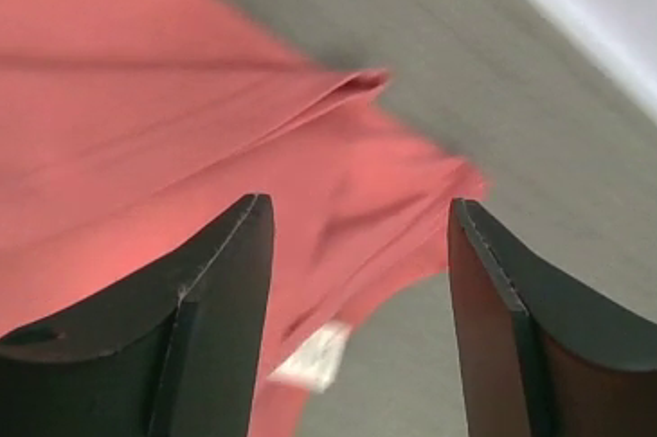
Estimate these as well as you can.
### The cloth at pixel (29, 107) would fall on which page of a book spread, left or right, if the image is printed as-is? Answer in JSON.
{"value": "left"}

### Would turning the camera left reduce the error in centring the cloth at pixel (29, 107)? Answer in JSON.
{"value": "yes"}

